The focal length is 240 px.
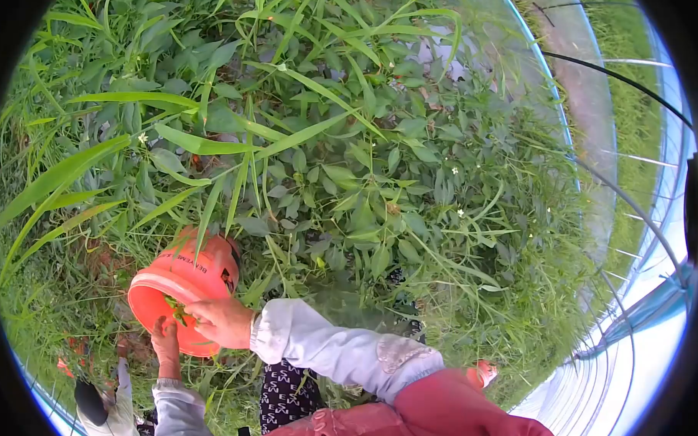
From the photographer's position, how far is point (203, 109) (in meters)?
0.22

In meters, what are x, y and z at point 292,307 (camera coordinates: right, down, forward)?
(-0.079, 0.127, 0.312)

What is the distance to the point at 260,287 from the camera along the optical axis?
347mm

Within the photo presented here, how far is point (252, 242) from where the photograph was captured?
0.71 metres

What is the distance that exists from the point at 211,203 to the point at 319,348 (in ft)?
0.77

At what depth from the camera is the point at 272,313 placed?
0.29 meters

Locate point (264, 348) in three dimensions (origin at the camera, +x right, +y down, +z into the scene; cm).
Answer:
(-10.8, 17.1, 25.7)

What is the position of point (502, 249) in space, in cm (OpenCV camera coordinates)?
(44.2, 9.4, 56.8)

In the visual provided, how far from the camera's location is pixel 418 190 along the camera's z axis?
0.41 meters

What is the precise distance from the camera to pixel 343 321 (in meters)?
0.52

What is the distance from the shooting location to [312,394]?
1.334 feet

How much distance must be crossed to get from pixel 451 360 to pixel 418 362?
159.4 cm

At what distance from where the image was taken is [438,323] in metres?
1.12

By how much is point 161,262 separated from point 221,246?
0.665 feet

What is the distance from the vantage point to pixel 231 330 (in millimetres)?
262

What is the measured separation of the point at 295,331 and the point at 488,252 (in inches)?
30.45
